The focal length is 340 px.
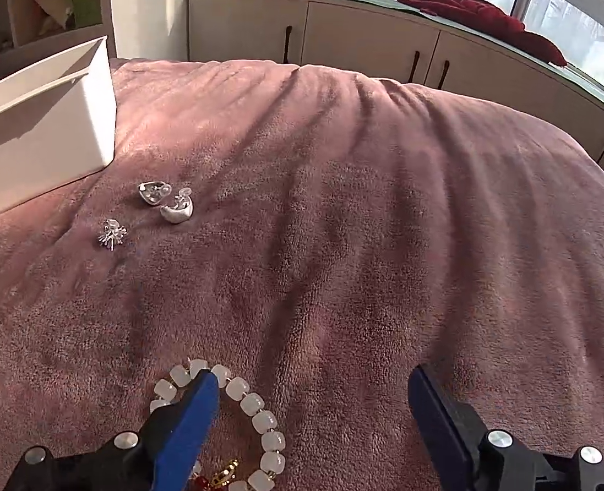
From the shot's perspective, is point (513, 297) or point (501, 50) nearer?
point (513, 297)

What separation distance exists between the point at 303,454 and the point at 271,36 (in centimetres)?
98.5

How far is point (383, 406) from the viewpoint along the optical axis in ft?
0.463

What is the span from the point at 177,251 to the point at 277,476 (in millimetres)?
139

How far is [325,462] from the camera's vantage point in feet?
0.405

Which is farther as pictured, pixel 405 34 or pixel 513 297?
pixel 405 34

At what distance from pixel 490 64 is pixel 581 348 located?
88.9 cm

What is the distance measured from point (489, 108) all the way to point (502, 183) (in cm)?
21.5

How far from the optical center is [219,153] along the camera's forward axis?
27.5cm

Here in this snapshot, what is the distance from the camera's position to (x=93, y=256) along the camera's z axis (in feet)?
0.634

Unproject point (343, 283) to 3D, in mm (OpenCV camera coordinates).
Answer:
(23, 21, 186)

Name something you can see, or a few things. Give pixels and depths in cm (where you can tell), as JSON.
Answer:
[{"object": "pink blanket", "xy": [425, 247], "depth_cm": 20.2}, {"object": "white bead bracelet", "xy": [255, 432]}]

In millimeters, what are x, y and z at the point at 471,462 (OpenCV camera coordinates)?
(39, 49, 59)

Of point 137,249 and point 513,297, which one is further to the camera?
point 137,249

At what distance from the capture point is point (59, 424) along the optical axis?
0.120m

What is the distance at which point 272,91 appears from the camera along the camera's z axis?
0.368 metres

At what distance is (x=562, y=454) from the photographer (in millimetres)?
105

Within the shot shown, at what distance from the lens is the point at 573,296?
0.174 meters
